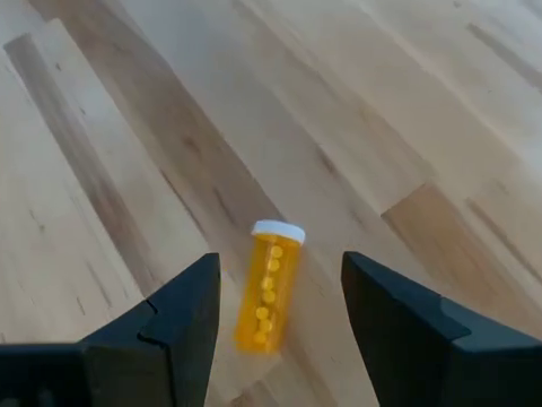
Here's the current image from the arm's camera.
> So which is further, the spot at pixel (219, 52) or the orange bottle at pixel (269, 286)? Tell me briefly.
The spot at pixel (219, 52) sits farther back.
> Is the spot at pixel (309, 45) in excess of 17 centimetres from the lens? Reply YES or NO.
YES
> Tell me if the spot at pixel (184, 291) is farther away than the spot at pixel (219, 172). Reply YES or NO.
NO
